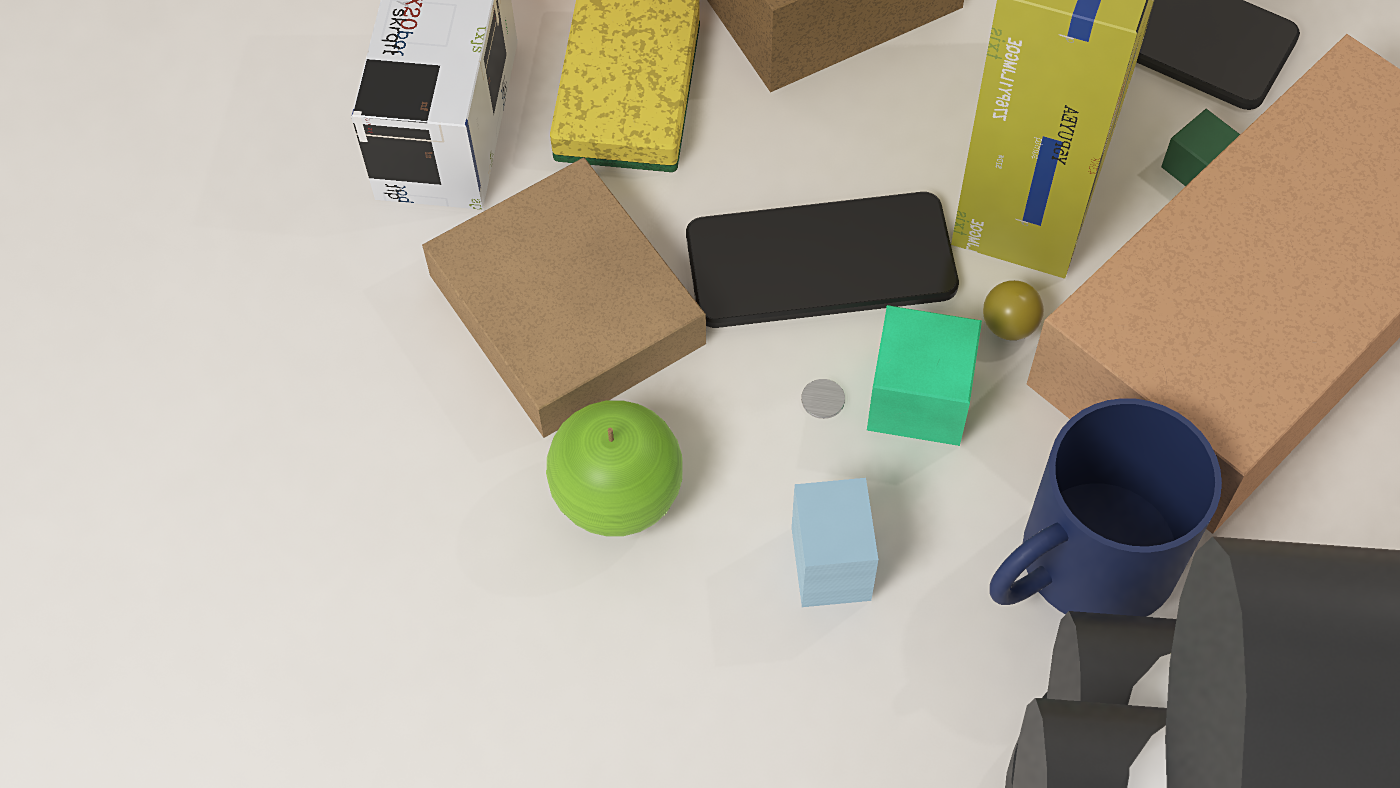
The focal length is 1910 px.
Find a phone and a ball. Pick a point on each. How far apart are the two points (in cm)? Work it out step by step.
Phone: pixel (821, 259), depth ≈ 104.4 cm
Ball: pixel (1013, 310), depth ≈ 100.2 cm
Gap across the image ≈ 10.2 cm
Depth gap = 104.4 - 100.2 = 4.2 cm
Total distance = sqrt(gap across the image^2 + depth gap^2) = sqrt(10.2^2 + 4.2^2) = 11.0 cm
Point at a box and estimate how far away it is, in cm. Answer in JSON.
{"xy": [434, 99], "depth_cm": 101.1}
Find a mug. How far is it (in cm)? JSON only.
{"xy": [1121, 498], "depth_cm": 97.7}
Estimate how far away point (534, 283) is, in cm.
101.0
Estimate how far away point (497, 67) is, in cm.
107.3
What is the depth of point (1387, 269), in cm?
96.5
